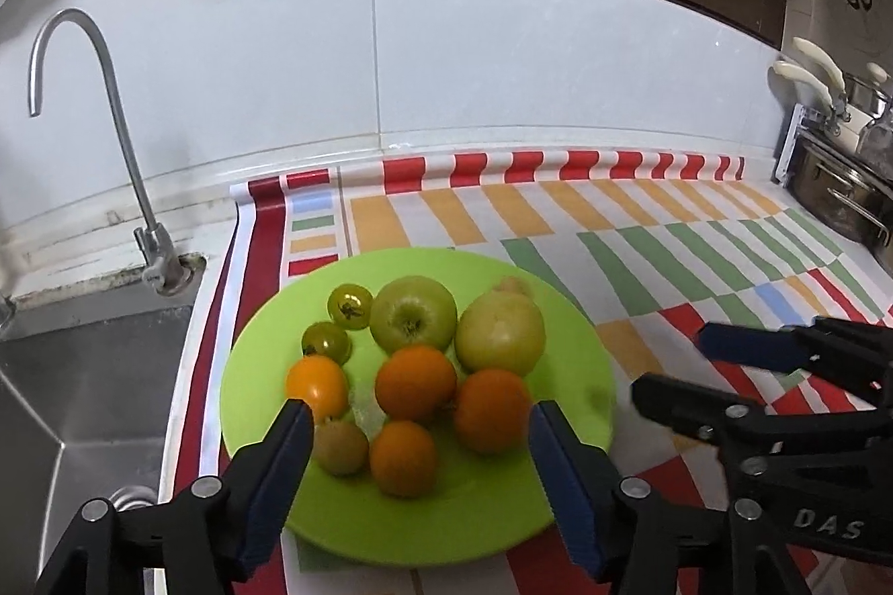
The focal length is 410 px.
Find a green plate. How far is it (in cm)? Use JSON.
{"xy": [486, 504], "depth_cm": 16.8}
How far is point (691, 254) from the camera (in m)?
0.342
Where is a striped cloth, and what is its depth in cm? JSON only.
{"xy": [658, 246], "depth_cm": 35.0}
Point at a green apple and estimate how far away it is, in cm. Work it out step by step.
Position in the image: (412, 309)
Endpoints: (370, 316), (457, 311)
Apparent span = √((457 - 370)² + (316 - 311)²) = 87 px
Physical span ≈ 4.7 cm
Depth = focal length · physical span / apparent span = 410 · 4.7 / 87 = 22.1 cm
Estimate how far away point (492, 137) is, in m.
0.425
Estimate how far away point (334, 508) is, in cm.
16.5
